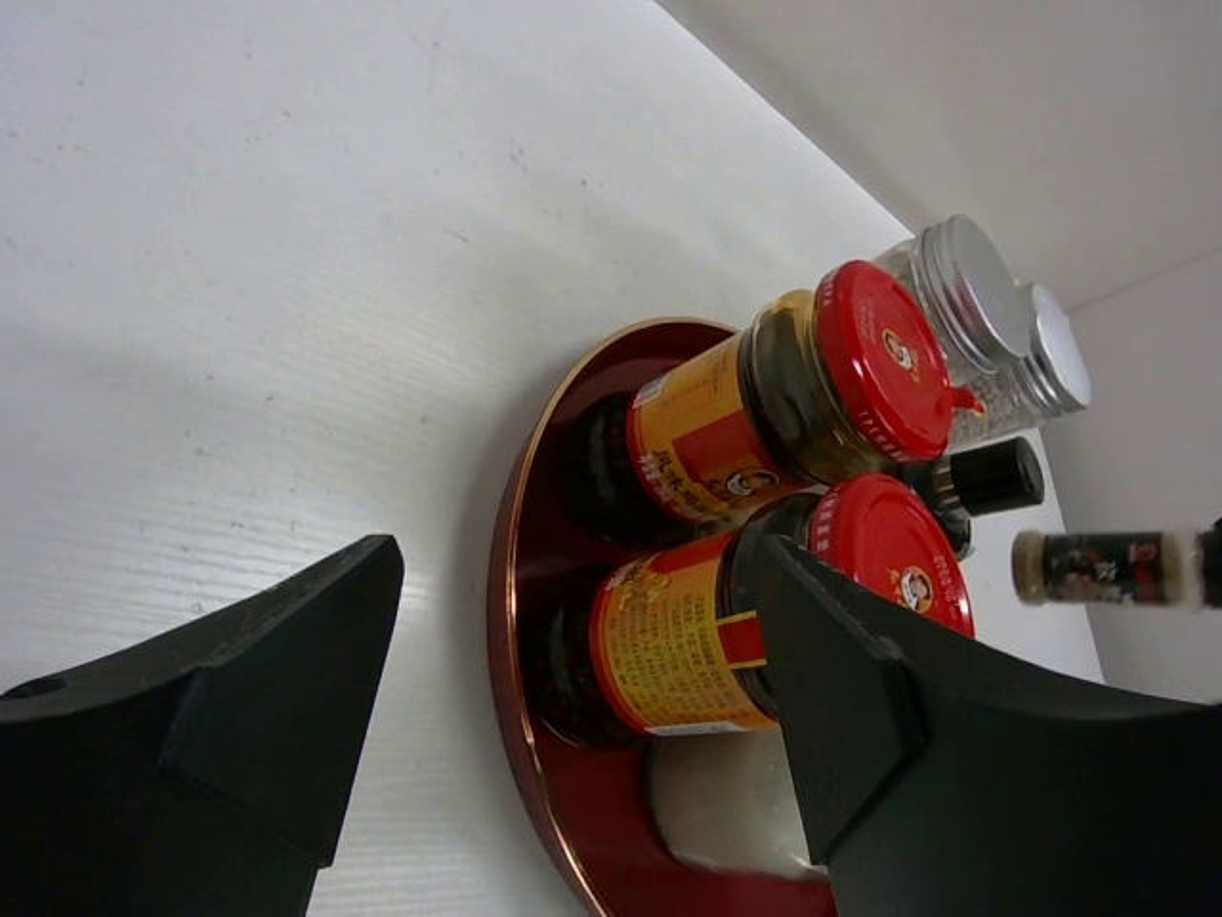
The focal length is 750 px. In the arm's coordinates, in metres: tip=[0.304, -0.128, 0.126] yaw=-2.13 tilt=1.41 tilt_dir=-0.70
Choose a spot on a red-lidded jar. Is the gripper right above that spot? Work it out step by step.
Red-lidded jar: at (652, 648)
Going straight down, the gripper lands at: (332, 650)
Offset right in the image ≈ 0.063 m
Offset up in the image ≈ -0.002 m
Image right, in the arm's axes = (cos(yaw), sin(yaw)) = (cos(-2.13), sin(-2.13)) = (-0.531, -0.848)
Image up, in the arm's axes = (-sin(yaw), cos(yaw)) = (0.848, -0.531)
Move = offset right · image right + offset up · image up = 0.063 · (-0.531, -0.848) + (-0.002) · (0.848, -0.531) = (-0.035, -0.052) m
New position = tip + move = (0.304, -0.128) + (-0.035, -0.052) = (0.269, -0.180) m
Length of the move = √((-0.035)² + (-0.052)²) = 0.063 m
Lined up (within 0.02 m)? 0.063 ≥ 0.02, so no
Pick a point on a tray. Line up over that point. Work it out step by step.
Tray: at (583, 797)
Going straight down, the gripper lands at: (332, 650)
Offset right in the image ≈ 0.097 m
Offset up in the image ≈ -0.037 m
Image right, in the arm's axes = (cos(yaw), sin(yaw)) = (cos(-2.13), sin(-2.13)) = (-0.531, -0.848)
Image up, in the arm's axes = (-sin(yaw), cos(yaw)) = (0.848, -0.531)
Move = offset right · image right + offset up · image up = 0.097 · (-0.531, -0.848) + (-0.037) · (0.848, -0.531) = (-0.083, -0.063) m
New position = tip + move = (0.304, -0.128) + (-0.083, -0.063) = (0.221, -0.191) m
Length of the move = √((-0.083)² + (-0.063)²) = 0.104 m
Lined up already (within 0.02 m)? 0.104 ≥ 0.02, so no
